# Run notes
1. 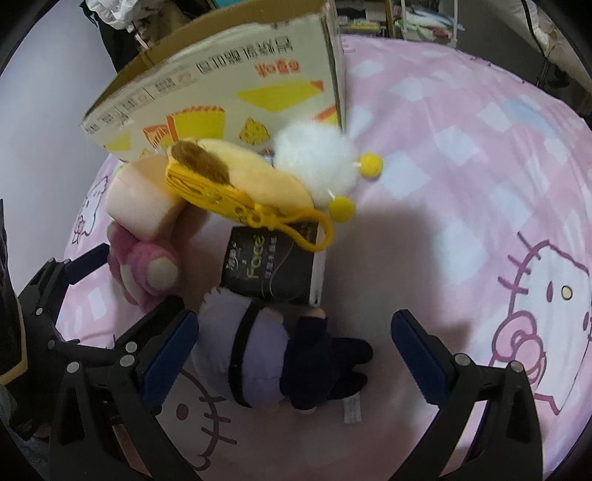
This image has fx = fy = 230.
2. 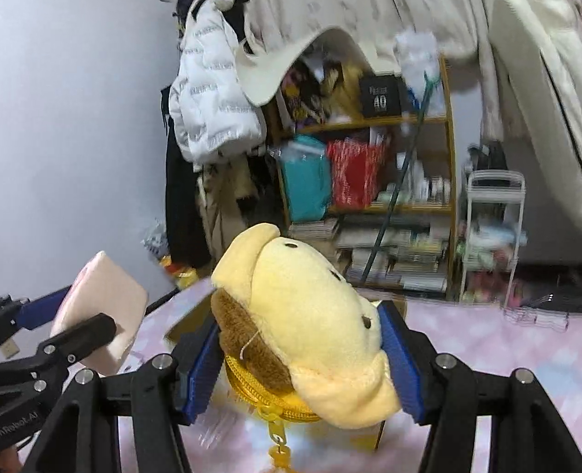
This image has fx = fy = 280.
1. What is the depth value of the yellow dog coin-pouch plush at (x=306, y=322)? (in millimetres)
96
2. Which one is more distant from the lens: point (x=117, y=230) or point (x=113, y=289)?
point (x=117, y=230)
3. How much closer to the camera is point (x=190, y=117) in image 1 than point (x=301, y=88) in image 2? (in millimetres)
840
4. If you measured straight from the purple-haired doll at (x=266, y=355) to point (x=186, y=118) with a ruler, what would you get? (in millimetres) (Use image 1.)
170
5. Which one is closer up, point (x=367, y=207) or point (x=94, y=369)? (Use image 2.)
point (x=94, y=369)
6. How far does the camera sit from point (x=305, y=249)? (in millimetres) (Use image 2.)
123
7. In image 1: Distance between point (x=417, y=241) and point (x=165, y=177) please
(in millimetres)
179
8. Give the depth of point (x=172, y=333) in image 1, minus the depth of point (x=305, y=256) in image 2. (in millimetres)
-38
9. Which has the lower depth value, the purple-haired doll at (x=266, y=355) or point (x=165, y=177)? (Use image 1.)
purple-haired doll at (x=266, y=355)
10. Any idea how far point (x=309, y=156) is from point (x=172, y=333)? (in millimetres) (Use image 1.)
113
